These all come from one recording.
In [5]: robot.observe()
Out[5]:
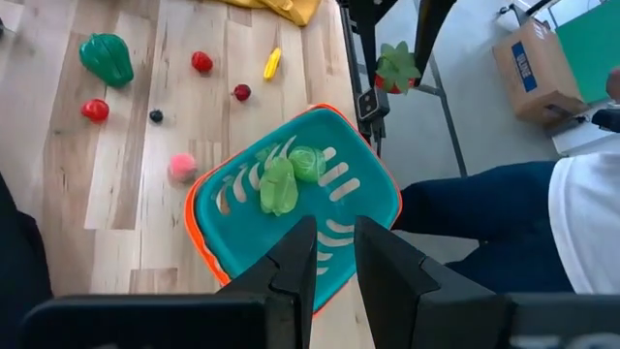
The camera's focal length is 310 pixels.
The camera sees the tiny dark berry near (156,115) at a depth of 14.5 inches.
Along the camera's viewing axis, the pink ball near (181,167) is 13.7 inches out.
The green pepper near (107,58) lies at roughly 13.1 inches from the camera.
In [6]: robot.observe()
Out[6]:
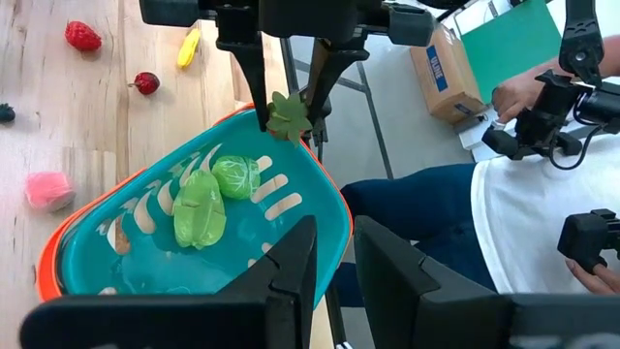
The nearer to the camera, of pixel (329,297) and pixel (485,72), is pixel (329,297).
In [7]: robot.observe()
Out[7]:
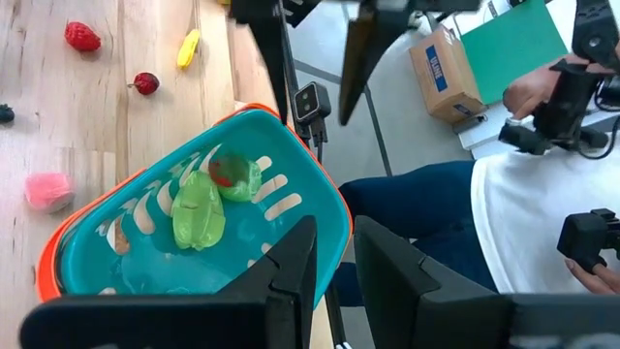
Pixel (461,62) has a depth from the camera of 118.7 inches.
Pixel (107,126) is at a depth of 11.7 inches.
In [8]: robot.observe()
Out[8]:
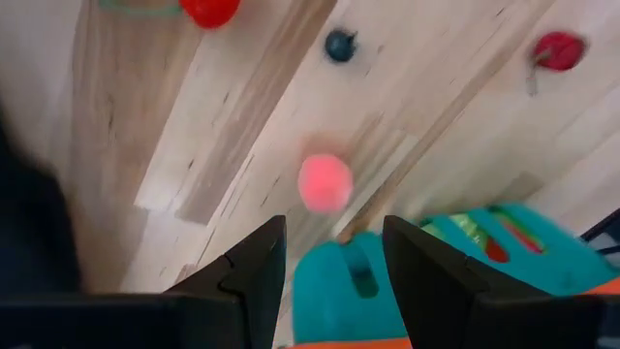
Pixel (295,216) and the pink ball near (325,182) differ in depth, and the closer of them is the pink ball near (325,182).
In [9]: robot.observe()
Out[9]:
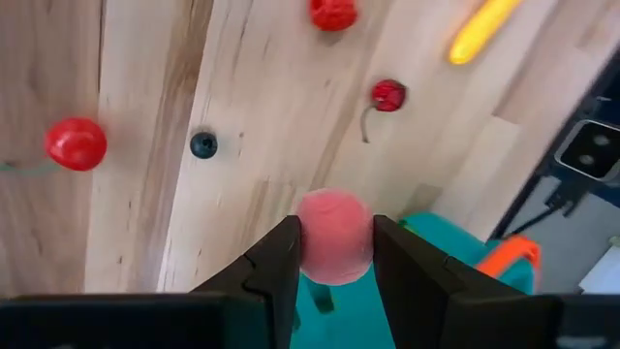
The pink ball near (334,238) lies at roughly 4.0 inches from the camera.
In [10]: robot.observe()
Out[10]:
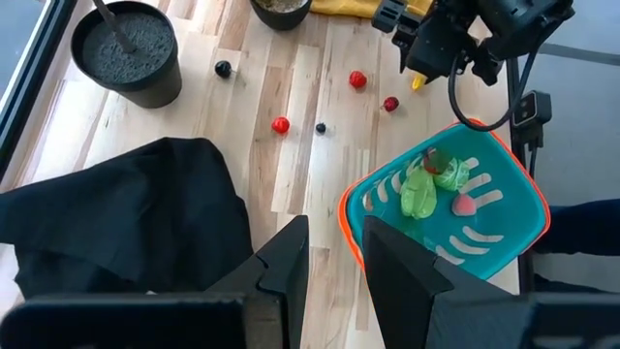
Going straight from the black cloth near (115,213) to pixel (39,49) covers 11.6 inches.
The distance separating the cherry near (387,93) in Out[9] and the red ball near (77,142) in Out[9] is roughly 6.7 inches.
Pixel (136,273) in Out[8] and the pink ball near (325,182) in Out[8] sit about 6.1 inches from each other.
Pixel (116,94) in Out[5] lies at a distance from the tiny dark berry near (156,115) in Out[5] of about 2.0 inches.
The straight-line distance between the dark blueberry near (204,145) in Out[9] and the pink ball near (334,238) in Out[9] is 4.2 inches.
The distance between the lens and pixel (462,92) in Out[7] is 110.5 inches.
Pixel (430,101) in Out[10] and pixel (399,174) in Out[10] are 5.7 inches apart.
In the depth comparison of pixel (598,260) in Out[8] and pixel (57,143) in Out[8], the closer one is pixel (57,143) in Out[8].
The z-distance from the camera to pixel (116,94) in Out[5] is 14.3 inches.
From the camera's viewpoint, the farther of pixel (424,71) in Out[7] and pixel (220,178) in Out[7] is pixel (424,71) in Out[7].
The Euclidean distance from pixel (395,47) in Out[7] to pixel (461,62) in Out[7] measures 25.6 inches.
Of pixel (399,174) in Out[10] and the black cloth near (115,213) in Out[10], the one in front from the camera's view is the black cloth near (115,213) in Out[10].
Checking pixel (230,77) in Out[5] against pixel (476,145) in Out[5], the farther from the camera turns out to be pixel (476,145) in Out[5].
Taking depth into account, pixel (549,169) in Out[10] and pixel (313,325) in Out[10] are 59.8 inches apart.
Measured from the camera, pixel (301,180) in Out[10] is 17.9 inches away.
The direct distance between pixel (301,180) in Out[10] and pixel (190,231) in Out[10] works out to 6.4 inches.
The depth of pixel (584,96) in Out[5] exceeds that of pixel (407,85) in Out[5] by 95.2 inches.
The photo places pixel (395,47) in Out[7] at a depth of 119.6 inches.
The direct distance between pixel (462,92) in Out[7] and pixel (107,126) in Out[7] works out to 119.5 inches.
